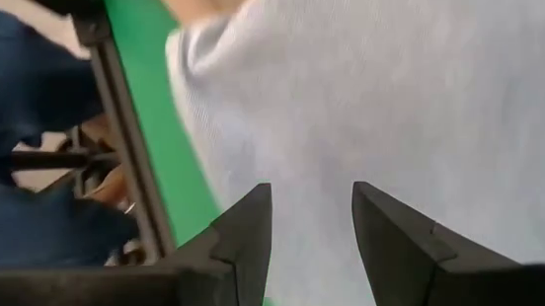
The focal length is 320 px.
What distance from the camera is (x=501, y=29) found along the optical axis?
0.567 feet

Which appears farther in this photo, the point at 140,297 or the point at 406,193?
the point at 406,193

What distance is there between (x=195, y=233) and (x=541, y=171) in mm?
218

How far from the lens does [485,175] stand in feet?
0.619

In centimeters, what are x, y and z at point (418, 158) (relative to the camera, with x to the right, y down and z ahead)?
(9.0, 0.3, 19.4)

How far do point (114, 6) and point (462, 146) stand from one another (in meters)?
0.248

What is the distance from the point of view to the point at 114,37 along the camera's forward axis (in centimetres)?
22.5

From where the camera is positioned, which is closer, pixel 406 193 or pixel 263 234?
pixel 263 234

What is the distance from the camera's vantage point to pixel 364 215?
0.094 metres

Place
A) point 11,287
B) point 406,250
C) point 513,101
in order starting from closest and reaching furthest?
point 11,287 → point 406,250 → point 513,101

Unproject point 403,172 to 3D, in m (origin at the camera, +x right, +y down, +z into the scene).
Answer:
(0.081, 0.012, 0.196)

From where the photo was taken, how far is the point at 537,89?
17.7 centimetres

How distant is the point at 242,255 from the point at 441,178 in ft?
0.559

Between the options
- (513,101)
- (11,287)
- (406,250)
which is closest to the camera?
(11,287)

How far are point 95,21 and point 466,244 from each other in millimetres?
245

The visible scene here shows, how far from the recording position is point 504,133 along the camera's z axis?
18.5 cm

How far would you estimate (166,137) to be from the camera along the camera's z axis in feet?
0.720

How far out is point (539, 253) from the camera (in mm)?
183

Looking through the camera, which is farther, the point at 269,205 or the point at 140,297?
the point at 269,205

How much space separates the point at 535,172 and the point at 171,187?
22.7 cm

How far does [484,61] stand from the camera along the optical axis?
17.8 cm

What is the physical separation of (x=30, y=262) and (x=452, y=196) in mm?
465

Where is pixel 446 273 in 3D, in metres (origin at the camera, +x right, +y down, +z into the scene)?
(0.031, 0.022, 0.056)
